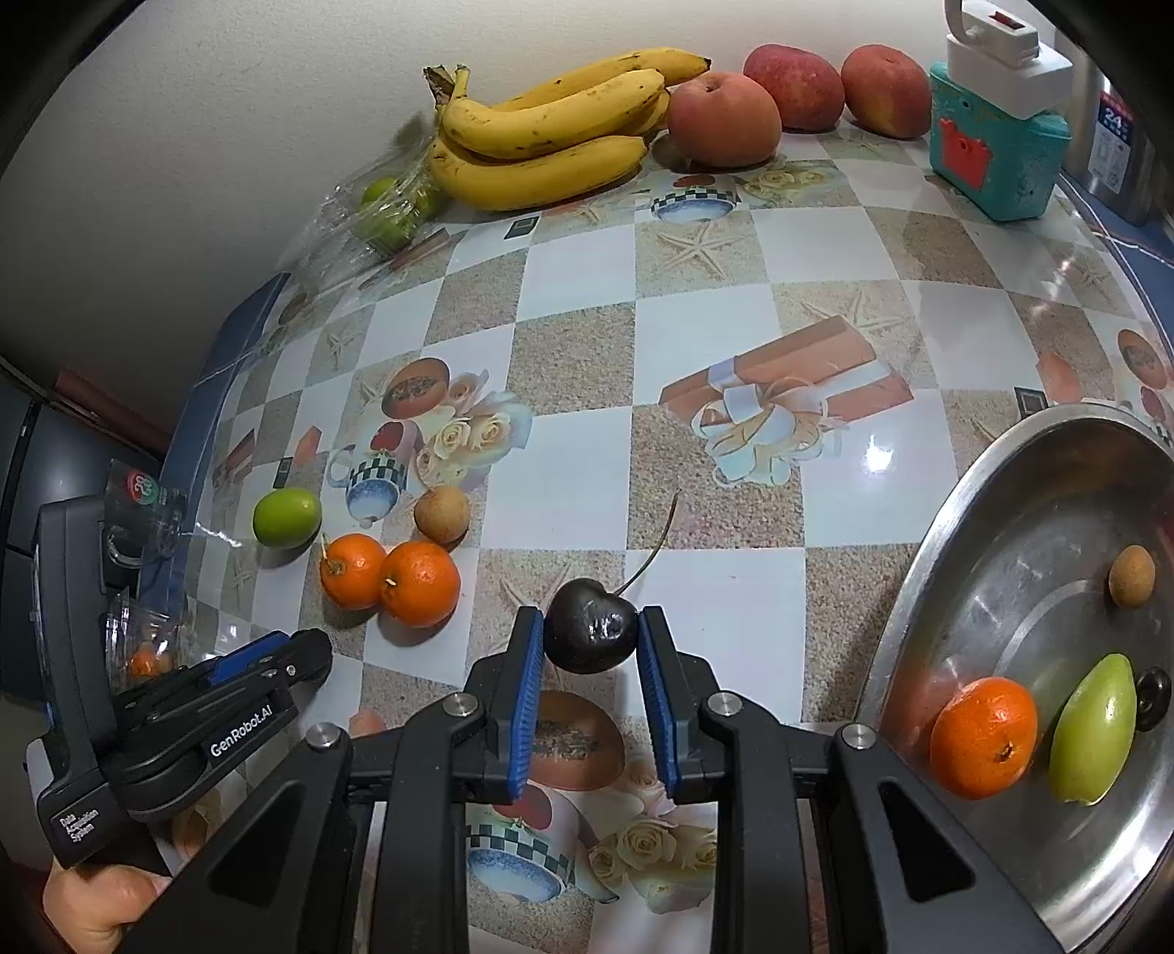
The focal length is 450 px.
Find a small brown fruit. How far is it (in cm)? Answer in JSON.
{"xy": [442, 511], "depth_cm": 18.4}
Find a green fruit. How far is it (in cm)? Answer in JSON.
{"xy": [287, 514], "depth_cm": 21.8}
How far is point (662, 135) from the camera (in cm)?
25.4
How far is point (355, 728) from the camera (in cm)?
19.0
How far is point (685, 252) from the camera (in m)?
0.20
